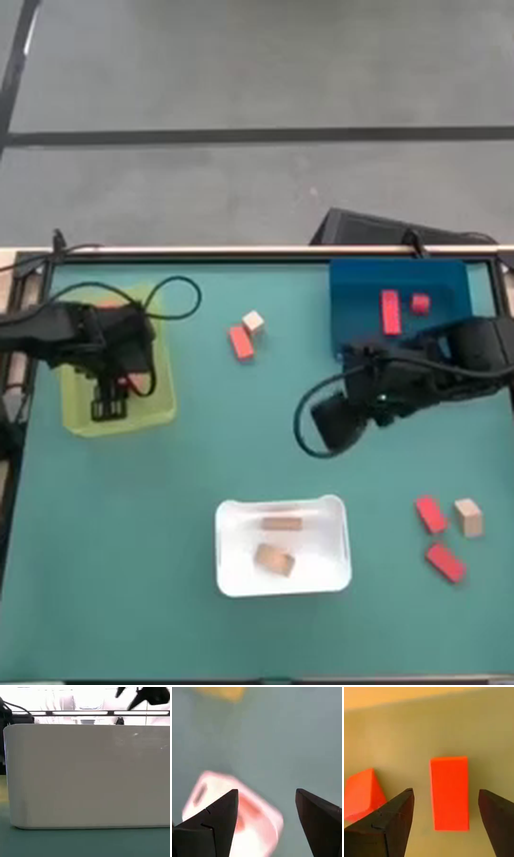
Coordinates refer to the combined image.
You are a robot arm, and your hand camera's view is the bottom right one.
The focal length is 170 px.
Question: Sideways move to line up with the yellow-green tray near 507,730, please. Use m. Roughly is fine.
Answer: right: 0.05

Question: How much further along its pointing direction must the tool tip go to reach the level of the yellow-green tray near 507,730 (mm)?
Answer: 32

